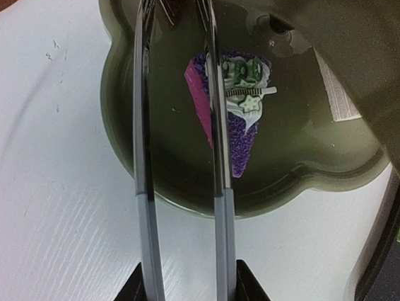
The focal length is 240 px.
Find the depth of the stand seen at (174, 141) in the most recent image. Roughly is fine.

15 cm

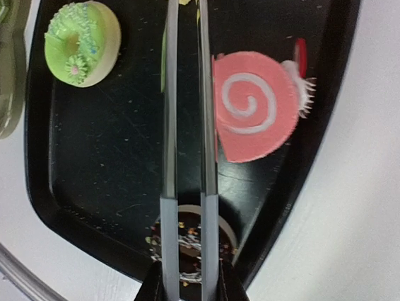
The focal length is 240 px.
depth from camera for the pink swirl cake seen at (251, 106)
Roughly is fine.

12 cm

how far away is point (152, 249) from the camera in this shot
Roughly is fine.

17 cm

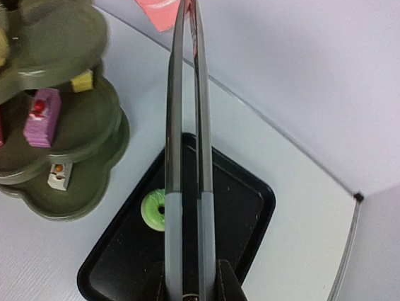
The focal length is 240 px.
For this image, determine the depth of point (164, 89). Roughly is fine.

51 cm

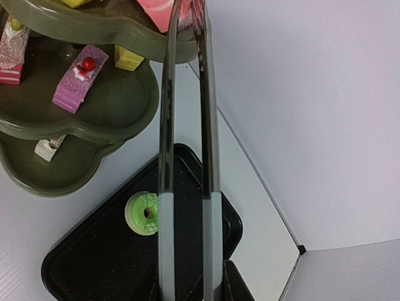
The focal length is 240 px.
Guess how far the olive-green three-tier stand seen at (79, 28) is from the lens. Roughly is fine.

11 cm

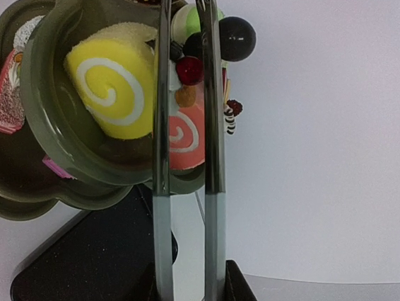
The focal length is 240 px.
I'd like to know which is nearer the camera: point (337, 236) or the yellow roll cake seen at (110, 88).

the yellow roll cake seen at (110, 88)

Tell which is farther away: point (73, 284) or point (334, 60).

point (334, 60)

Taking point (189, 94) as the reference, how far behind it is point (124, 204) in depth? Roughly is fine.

34 cm

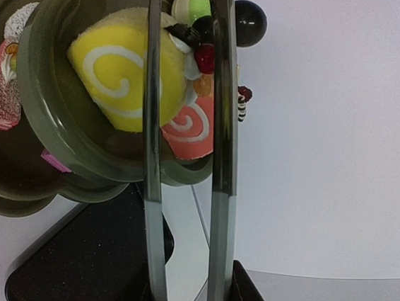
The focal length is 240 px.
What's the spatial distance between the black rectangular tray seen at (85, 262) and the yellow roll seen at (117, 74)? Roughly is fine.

38 cm

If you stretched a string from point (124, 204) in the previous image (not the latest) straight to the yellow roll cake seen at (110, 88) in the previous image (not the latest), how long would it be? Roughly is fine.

39 cm

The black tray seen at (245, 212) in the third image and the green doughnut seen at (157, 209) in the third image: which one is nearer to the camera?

the green doughnut

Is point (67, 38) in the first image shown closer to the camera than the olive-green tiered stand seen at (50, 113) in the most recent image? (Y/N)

N

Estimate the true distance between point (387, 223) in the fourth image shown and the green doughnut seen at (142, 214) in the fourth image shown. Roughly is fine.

60 cm

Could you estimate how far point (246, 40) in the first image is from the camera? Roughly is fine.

16 cm

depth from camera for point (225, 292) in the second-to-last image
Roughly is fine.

8 cm

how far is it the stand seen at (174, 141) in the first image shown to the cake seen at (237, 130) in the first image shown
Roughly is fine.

4 cm

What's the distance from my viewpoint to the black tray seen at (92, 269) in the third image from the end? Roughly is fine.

30 cm

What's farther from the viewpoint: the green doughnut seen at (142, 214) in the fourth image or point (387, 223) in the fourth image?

point (387, 223) in the fourth image

